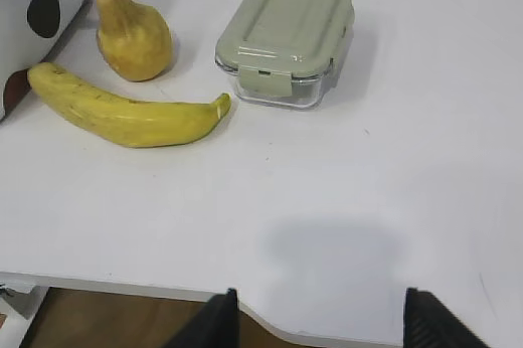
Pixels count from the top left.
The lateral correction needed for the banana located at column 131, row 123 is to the left.
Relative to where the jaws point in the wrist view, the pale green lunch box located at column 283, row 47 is 0.034 m up.
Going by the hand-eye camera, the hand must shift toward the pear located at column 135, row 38 up.
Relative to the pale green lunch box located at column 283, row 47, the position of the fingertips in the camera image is lower.
